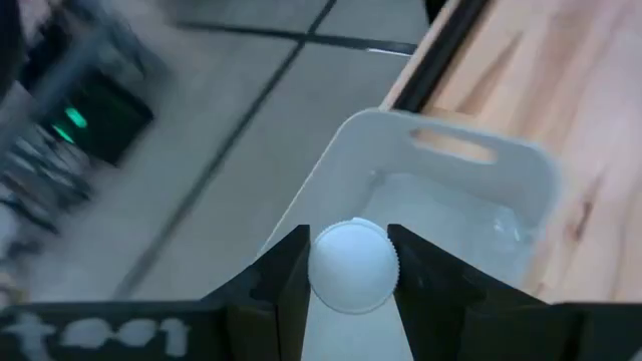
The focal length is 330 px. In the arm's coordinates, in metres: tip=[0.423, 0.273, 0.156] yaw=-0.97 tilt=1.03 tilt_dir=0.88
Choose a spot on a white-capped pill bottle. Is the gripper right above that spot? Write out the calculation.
White-capped pill bottle: at (351, 267)
Spot straight below the gripper: (353, 240)
Gap right in the picture ≈ 0.005 m
Gap up in the picture ≈ -0.016 m
Picture right, in the arm's axes = (cos(yaw), sin(yaw)) = (cos(-0.97), sin(-0.97)) = (0.565, -0.825)
Picture up, in the arm's axes = (-sin(yaw), cos(yaw)) = (0.825, 0.565)
Move = gap right × picture right + gap up × picture up = 0.005 × (0.565, -0.825) + (-0.016) × (0.825, 0.565) = (-0.010, -0.013) m
Target = tip + move = (0.423, 0.273) + (-0.010, -0.013) = (0.413, 0.260) m
Distance to move = √((-0.010)² + (-0.013)²) = 0.016 m
Lined up (within 0.02 m)? 0.016 < 0.02, so yes
